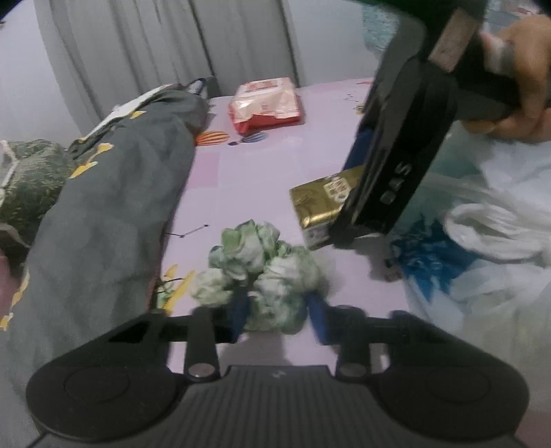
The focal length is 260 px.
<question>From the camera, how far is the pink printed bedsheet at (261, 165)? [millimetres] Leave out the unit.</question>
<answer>306</answer>
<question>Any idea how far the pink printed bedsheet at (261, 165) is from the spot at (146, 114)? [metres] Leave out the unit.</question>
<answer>0.257</answer>
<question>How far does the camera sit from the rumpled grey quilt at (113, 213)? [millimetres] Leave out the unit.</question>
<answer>200</answer>
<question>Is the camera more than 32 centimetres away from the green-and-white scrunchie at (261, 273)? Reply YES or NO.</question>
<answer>NO</answer>
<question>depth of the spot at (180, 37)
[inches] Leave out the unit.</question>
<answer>63.5</answer>
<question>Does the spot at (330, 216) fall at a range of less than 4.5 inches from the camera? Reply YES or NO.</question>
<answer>NO</answer>
